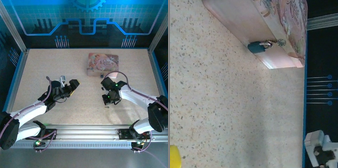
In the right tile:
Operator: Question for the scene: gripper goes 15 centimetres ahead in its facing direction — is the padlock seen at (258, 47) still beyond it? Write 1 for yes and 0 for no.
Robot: 1
